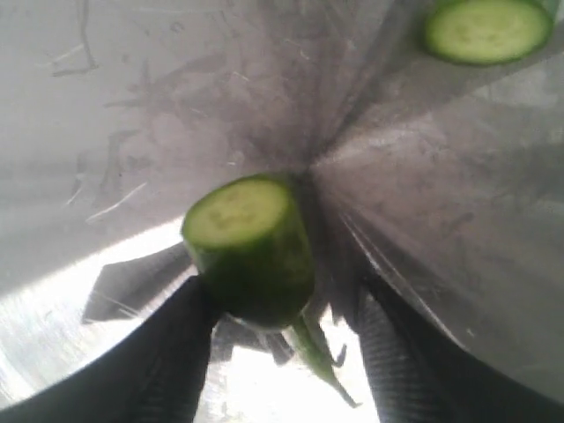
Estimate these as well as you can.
Teleop here, how wide is the green vegetable so I can set the jaws? Report lengths in inches. Tell me briefly.
Answer: Maybe 1.0 inches.
The green vegetable — how long is it? Report lengths in inches. Tell me briefly.
Answer: Somewhere around 1.5 inches.
Say how far the steel plate at pixel [131, 106] is from the green vegetable at pixel [251, 255]. Report lengths in inches. Tell me briefly.
Answer: Roughly 2.2 inches.
